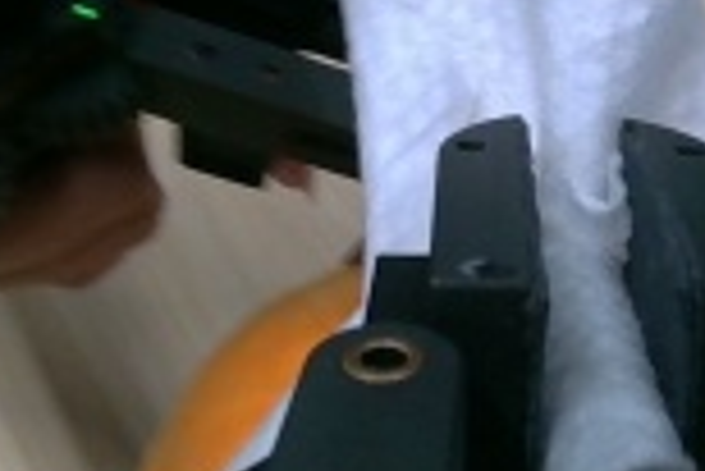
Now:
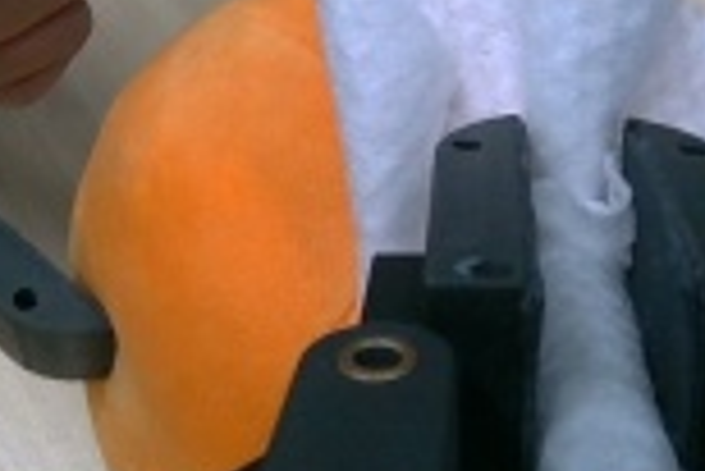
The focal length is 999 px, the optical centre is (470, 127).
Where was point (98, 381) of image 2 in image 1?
out of view
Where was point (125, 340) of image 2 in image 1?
out of view
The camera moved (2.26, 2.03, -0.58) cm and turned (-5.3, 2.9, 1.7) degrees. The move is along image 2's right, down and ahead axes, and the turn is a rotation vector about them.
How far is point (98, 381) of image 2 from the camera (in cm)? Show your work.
Same point in image 1: out of view, so can't triangulate
Estimated depth ≈ 14.5 cm
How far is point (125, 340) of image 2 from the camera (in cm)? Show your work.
Same point in image 1: out of view, so can't triangulate
Estimated depth ≈ 12.8 cm
